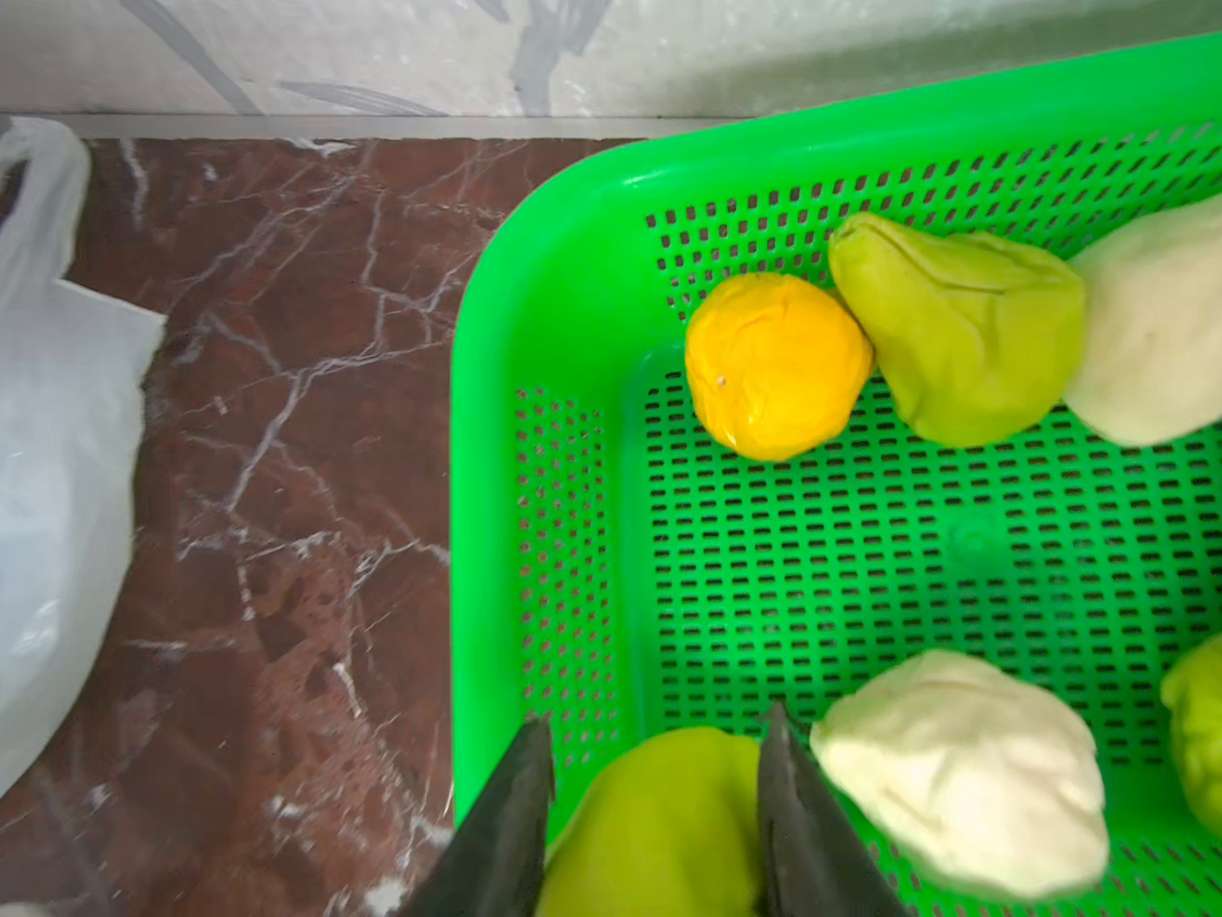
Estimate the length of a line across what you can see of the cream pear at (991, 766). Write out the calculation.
Physical span: about 6.7 cm
Opposite edges: (907, 852), (1059, 699)
Apparent span = sqrt((1059 - 907)^2 + (852 - 699)^2) = 216 px
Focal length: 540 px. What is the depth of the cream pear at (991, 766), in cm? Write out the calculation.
Depth = focal length * physical span / apparent span = 540 * 6.7 / 216 = 16.8 cm
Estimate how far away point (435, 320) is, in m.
0.30
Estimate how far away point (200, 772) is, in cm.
28.2
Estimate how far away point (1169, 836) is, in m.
0.20
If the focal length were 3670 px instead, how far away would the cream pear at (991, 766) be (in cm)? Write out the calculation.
Depth = focal length * physical span / apparent span = 3670 * 6.7 / 216 = 113.8 cm
